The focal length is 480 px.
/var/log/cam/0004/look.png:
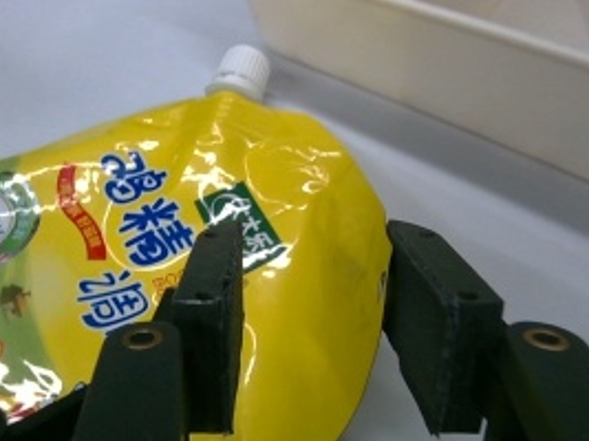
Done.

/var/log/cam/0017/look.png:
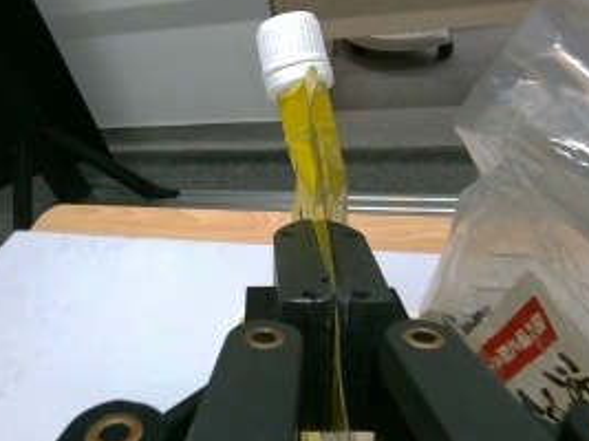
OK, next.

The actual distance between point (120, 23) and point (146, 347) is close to 1266 mm.
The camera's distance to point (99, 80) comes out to 1542 mm.
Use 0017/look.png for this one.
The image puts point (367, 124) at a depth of 1571 mm.
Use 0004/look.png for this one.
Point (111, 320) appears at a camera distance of 141 mm.
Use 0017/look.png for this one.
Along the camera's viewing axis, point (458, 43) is 1810 mm out.
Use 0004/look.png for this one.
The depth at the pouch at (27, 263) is 145 mm.
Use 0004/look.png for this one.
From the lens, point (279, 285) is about 131 mm away.
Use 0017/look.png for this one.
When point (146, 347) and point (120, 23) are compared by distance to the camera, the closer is point (146, 347).
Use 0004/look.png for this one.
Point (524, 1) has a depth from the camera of 208 mm.
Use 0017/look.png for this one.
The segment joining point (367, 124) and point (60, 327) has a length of 1299 mm.
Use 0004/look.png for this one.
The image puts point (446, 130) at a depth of 179 mm.
